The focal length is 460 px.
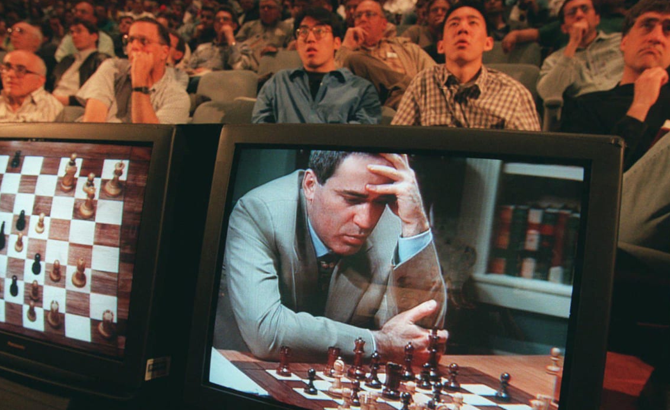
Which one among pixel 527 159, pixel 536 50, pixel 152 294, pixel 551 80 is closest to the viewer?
pixel 527 159

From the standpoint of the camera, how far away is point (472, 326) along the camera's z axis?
63cm

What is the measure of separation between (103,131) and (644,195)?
49.6 inches

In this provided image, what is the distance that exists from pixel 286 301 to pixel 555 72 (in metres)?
2.41

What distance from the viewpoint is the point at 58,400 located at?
826mm

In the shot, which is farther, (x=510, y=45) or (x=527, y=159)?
(x=510, y=45)

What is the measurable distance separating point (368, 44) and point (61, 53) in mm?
3728

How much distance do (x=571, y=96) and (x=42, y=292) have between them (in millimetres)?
2374

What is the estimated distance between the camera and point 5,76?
253 cm

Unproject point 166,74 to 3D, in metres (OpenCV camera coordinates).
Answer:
(-0.90, -0.69, 2.45)

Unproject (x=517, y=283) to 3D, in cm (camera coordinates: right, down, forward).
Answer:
(24, 11, 62)

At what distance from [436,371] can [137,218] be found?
0.56 metres

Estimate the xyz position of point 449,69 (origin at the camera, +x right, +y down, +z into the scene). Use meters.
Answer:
(0.47, -0.56, 1.97)

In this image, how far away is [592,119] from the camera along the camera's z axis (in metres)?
1.96

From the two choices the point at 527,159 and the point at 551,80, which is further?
the point at 551,80

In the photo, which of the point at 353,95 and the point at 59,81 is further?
the point at 59,81

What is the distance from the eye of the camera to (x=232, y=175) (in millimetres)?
773

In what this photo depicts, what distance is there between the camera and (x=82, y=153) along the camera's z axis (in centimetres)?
86

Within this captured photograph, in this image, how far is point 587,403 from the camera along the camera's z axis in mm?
572

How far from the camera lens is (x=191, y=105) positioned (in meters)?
2.84

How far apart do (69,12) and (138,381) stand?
21.9 feet

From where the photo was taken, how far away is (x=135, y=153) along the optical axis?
2.68ft

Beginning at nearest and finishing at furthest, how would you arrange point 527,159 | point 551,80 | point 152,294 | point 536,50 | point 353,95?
point 527,159
point 152,294
point 353,95
point 551,80
point 536,50
